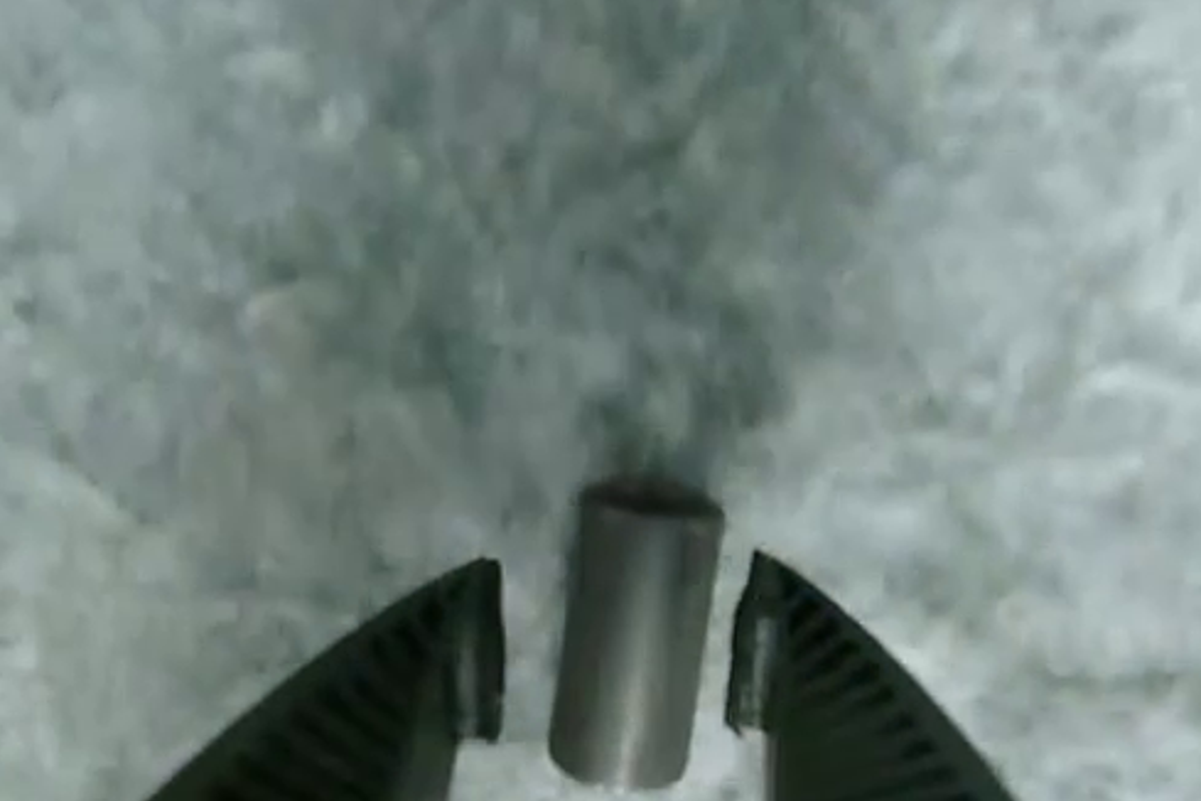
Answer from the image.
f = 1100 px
How broad is the short dark grey sleeve? Answer in cm.
1.7 cm
how big is the short dark grey sleeve lengthwise
[1] 3.6 cm
[2] 2.0 cm
[1] 3.6 cm
Report the depth value at the short dark grey sleeve.
[1] 12.9 cm
[2] 6.9 cm
[1] 12.9 cm
